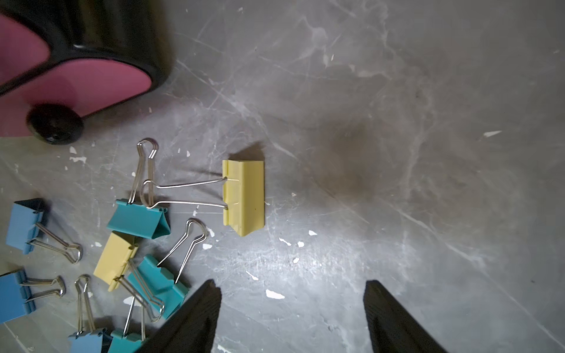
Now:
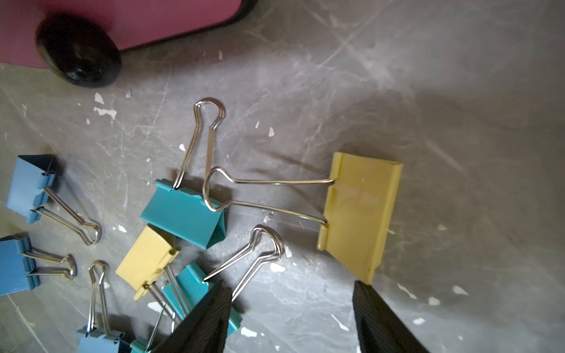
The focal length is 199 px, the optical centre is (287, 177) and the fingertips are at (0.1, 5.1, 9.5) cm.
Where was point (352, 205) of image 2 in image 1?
[236, 192]
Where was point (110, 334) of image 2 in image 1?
[95, 331]
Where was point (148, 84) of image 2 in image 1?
[106, 135]
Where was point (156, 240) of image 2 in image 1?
[120, 242]
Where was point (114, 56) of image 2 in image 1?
[78, 122]
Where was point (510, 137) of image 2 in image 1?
[313, 134]
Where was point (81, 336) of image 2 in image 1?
[72, 338]
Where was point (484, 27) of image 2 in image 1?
[286, 76]
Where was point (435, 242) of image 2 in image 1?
[292, 204]
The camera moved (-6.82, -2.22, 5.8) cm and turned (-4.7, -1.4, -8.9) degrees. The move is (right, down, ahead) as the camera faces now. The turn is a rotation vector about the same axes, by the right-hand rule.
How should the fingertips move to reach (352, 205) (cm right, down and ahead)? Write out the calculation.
Match in image 1: (236, 192)
Lens distortion: small
Corrected for the turn = (236, 192) rotated by (4.7, 1.4, 8.9) degrees = (241, 168)
Shift in x = 241 - 352 = -111 px
Pixels from centre = 241 - 287 = -46 px
Depth = (focal length * move right - pixels from centre * move ahead) / shift = (199 * (-6.82) - (-46) * 5.8) / (-111) = (-1357.18 - (-266.8)) / (-111) = -1090.38 / (-111) = 9.8 cm
Right of the camera = (x - centre x) * depth / focal length = (352 - 287) * 9.8 / 199 = 3.2 cm
Down from the camera = (y - centre y) * depth / focal length = (205 - 177) * 9.8 / 199 = 1.4 cm
Offset = (right, down, depth) - fingertips = (3.2, 1.4, 9.8) - (0.1, 5.1, 9.5) = (3.1, -3.7, 0.3) cm
If I closed now, would that point be between the fingertips? no
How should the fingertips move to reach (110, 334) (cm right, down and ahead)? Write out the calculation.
Match in image 1: (95, 331)
Lens distortion: small
Corrected for the turn = (95, 331) rotated by (4.7, 1.4, 8.9) degrees = (95, 275)
Shift in y = 275 - 334 = -59 px
Pixels from centre = 275 - 177 = 98 px
Depth = (focal length * move down - pixels from centre * move ahead) / shift = (199 * (-2.22) - 98 * 5.8) / (-59) = (-441.78 - 568.4) / (-59) = -1010.18 / (-59) = 17.1 cm
Right of the camera ≈ -15.4 cm
Down from the camera ≈ 12.6 cm
Offset = (right, down, depth) - fingertips = (-15.4, 12.6, 17.1) - (0.1, 5.1, 9.5) = (-15.5, 7.5, 7.6) cm
If I closed now, would that point be between the fingertips? no
